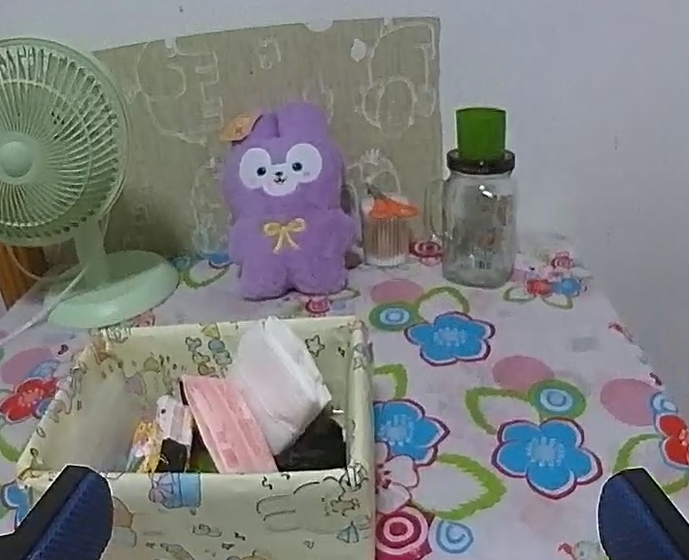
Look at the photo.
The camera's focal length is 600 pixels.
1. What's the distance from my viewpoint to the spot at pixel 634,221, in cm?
74.7
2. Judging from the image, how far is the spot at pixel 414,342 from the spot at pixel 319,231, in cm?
16.5
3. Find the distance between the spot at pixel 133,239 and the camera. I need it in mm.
782
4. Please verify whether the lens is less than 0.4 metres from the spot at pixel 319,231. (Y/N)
N
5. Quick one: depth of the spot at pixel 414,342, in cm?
55.4
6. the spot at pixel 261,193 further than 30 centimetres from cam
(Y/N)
Y
